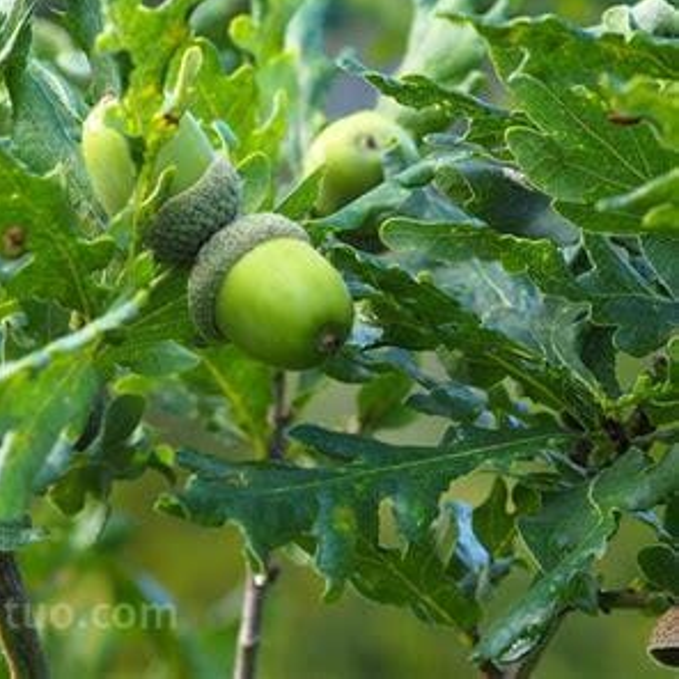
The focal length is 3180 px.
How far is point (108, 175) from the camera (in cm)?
45.0
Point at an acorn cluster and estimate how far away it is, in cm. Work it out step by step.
Pixel: (239, 248)
Opposite edges: (83, 131), (352, 301)
Span in the image = √((352 - 83)² + (301 - 131)²) = 318 px
Real span ≈ 4.6 cm
Distance from the camera = focal length · real span / span in the image = 3180 · 4.6 / 318 = 46.0 cm
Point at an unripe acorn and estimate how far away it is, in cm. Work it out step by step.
Pixel: (269, 294)
Opposite edges: (203, 248), (345, 340)
Span in the image = √((345 - 203)² + (340 - 248)²) = 169 px
Real span ≈ 2.4 cm
Distance from the camera = focal length · real span / span in the image = 3180 · 2.4 / 169 = 45.2 cm
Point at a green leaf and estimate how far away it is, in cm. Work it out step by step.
Pixel: (342, 492)
Opposite edges: (168, 505), (563, 436)
Span in the image = √((563 - 168)² + (505 - 436)²) = 401 px
Real span ≈ 6.1 cm
Distance from the camera = focal length · real span / span in the image = 3180 · 6.1 / 401 = 48.4 cm
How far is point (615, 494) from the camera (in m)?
0.471
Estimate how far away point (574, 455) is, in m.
0.515
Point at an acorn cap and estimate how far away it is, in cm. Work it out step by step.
Pixel: (225, 260)
Opposite edges: (189, 310), (271, 214)
Span in the image = √((271 - 189)² + (310 - 214)²) = 126 px
Real span ≈ 1.8 cm
Distance from the camera = focal length · real span / span in the image = 3180 · 1.8 / 126 = 45.4 cm
